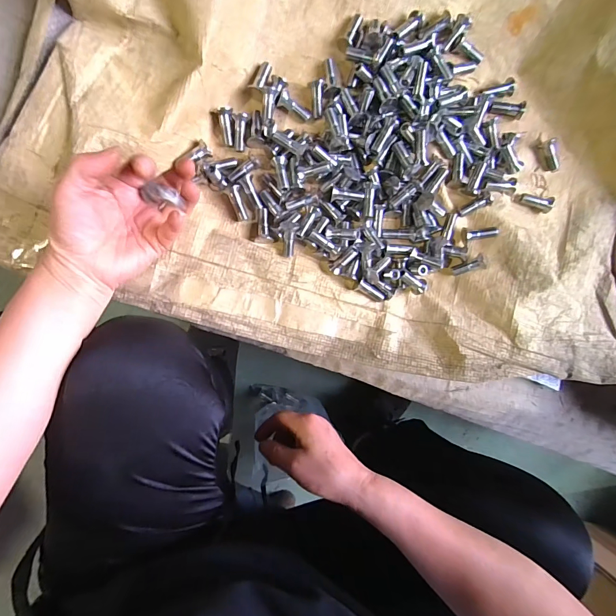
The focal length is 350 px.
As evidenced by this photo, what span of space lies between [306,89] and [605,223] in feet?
1.26

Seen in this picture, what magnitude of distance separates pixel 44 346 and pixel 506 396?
18.77 inches

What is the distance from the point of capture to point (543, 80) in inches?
15.94

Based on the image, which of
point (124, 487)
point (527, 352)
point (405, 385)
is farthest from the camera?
point (405, 385)

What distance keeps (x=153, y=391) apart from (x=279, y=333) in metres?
0.14

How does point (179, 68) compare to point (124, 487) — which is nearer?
point (124, 487)

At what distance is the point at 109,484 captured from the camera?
28.3cm

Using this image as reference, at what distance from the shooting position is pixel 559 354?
385 mm

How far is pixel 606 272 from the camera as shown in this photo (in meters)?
0.44

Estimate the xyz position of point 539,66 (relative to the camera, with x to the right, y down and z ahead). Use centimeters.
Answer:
(26.3, -27.5, 40.3)

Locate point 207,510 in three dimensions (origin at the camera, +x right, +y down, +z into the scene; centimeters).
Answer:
(-10.7, 21.6, 37.8)

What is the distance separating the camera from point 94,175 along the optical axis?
0.26m

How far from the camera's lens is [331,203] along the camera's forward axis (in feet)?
1.26

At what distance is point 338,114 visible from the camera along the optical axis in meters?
0.38

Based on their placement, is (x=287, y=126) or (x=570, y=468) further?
(x=570, y=468)

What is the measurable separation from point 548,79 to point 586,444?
17.78 inches

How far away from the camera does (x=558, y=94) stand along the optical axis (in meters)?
0.40

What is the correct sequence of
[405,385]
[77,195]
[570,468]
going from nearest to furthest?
[77,195] < [405,385] < [570,468]

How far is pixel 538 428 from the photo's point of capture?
0.45m

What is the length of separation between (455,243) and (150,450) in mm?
371

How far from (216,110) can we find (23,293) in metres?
0.24

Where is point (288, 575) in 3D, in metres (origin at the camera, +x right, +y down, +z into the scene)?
(-0.015, 0.209, 0.276)
